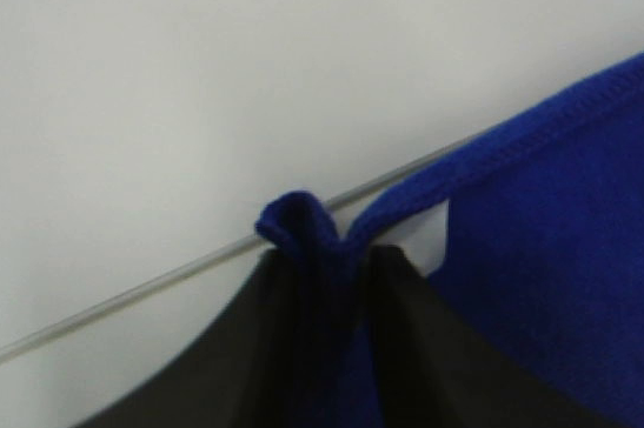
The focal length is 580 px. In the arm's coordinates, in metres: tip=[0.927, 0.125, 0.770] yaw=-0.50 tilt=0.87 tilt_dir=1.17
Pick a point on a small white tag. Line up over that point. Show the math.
Small white tag: at (425, 240)
Going straight down, the gripper lands at: (343, 330)
Offset right in the picture ≈ 0.022 m
Offset up in the picture ≈ 0.018 m
Picture right, in the arm's axes = (cos(yaw), sin(yaw)) = (cos(-0.50), sin(-0.50)) = (0.878, -0.479)
Picture up, in the arm's axes = (-sin(yaw), cos(yaw)) = (0.479, 0.878)
Move = offset right × picture right + offset up × picture up = 0.022 × (0.878, -0.479) + 0.018 × (0.479, 0.878) = (0.028, 0.005) m
Goal = tip + move = (0.927, 0.125) + (0.028, 0.005) = (0.955, 0.130) m
Distance to move = √(0.028² + 0.005²) = 0.028 m
Lined up already (within 0.02 m)? 0.028 ≥ 0.02, so no
